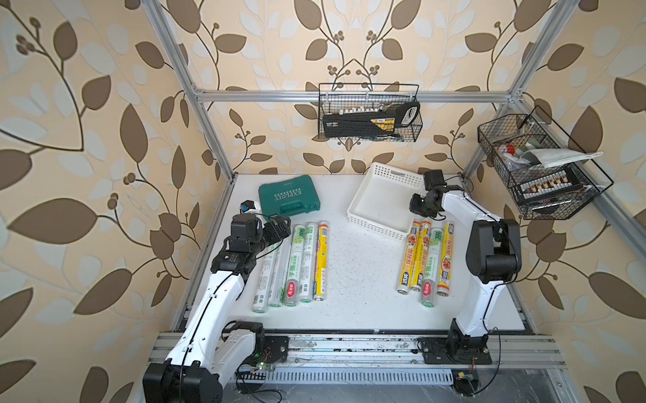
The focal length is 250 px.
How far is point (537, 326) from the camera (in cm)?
84.0
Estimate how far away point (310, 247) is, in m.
0.932
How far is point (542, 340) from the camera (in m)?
0.786
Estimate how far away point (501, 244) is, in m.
0.583
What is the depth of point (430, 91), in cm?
92.6
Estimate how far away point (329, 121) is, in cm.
83.8
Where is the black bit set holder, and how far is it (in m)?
(567, 179), 0.661 m
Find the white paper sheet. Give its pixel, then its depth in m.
(548, 157), 0.648 m
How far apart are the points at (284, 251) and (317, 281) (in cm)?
17.3
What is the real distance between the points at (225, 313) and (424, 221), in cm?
80.4
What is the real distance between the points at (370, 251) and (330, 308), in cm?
26.7
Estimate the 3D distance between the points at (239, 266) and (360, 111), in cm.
61.0
